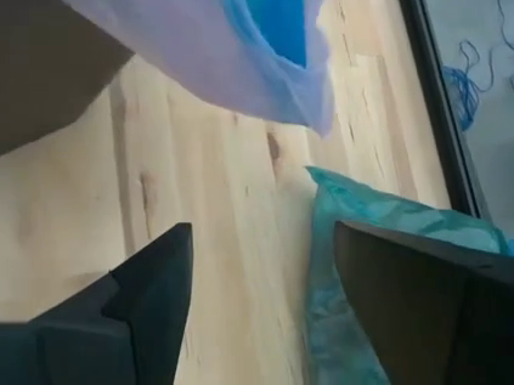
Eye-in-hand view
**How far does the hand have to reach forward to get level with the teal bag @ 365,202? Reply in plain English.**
The teal bag @ 365,202: 17.9 centimetres.

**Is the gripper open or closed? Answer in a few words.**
open

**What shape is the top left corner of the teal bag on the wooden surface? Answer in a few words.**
a sharp point

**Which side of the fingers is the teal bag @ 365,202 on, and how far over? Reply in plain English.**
Roughly 9.7 centimetres right.

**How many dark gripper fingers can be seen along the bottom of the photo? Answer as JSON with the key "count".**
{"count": 2}

